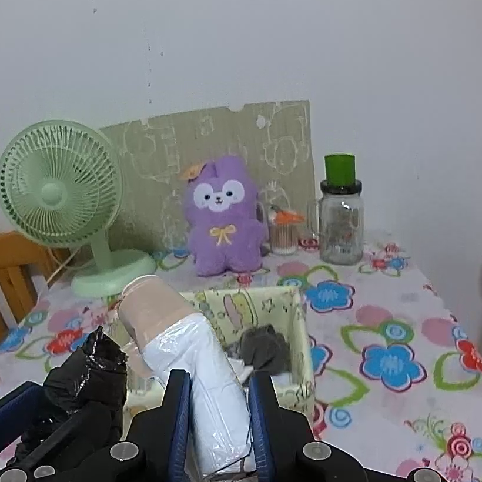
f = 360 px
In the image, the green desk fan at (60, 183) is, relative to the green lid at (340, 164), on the left.
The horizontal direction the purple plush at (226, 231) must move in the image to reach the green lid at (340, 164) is right.
